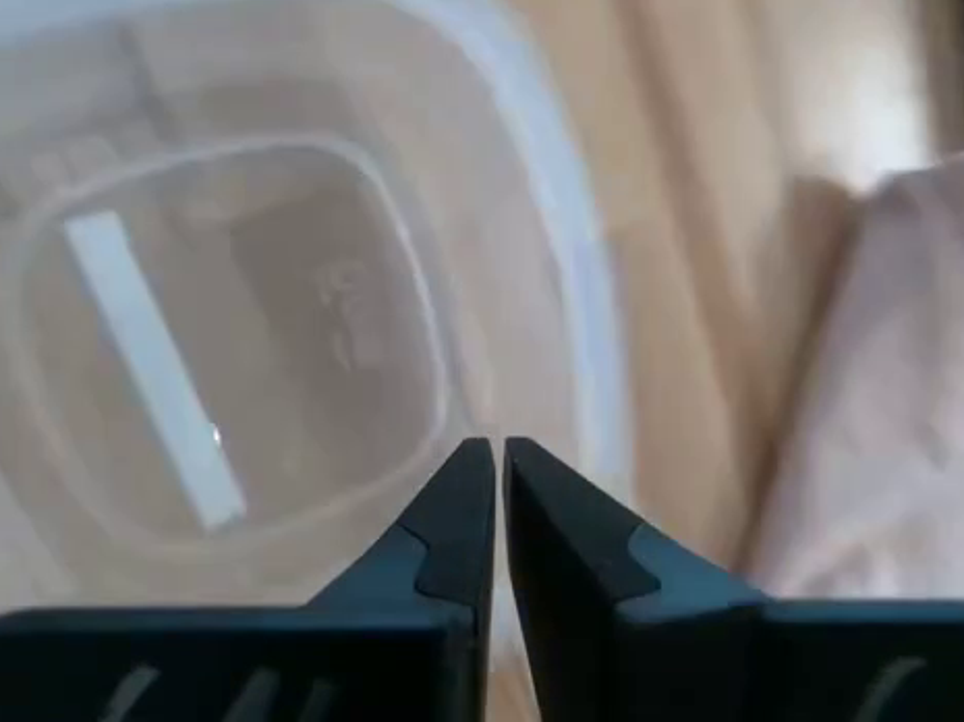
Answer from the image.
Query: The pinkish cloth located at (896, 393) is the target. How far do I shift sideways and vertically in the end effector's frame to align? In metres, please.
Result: 0.174 metres to the right, then 0.054 metres down.
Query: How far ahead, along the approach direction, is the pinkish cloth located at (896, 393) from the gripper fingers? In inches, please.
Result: Approx. 5.9 inches.
